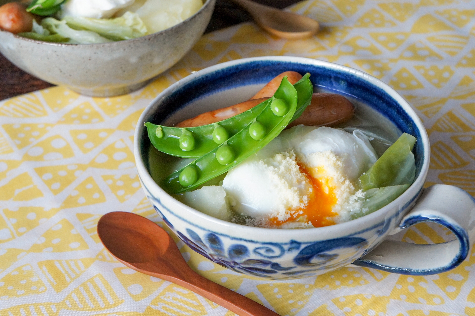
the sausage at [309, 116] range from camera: 29.5 cm.
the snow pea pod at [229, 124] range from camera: 27.1 cm.
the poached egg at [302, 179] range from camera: 25.9 cm.
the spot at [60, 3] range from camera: 37.0 cm.
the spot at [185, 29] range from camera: 35.2 cm.
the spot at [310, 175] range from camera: 26.6 cm.
